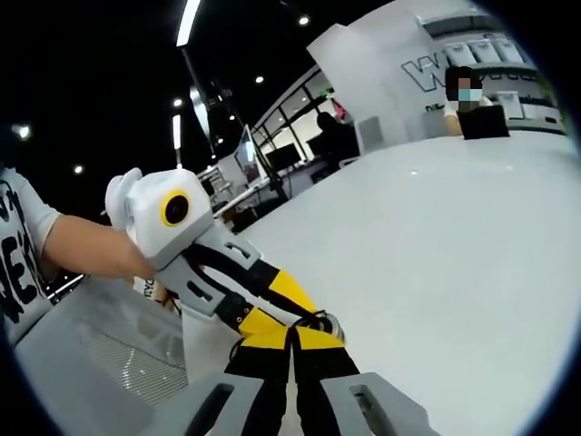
Could you estimate how far the surface at x=344, y=274 is from the camera (metres)? -> 0.208
Next, the distance between the surface at x=160, y=246 and the surface at x=344, y=274. Answer in metres. -> 0.185
From the camera's point of view, which is nearer: the surface at x=405, y=154 or the surface at x=351, y=240? -> surface at x=351, y=240
Is the surface at x=340, y=97 nearer the camera than the surface at x=160, y=246, or is it the reverse? -> surface at x=160, y=246
What's the as-the-crow-flies distance from the surface at x=377, y=189 to the surface at x=351, y=240 (metres)? -> 0.209
Is the gap between the camera and the surface at x=367, y=198 smaller than 0.55 m? -> Yes
Is distance camera to the surface at x=377, y=189 smaller than 0.7 m? -> Yes
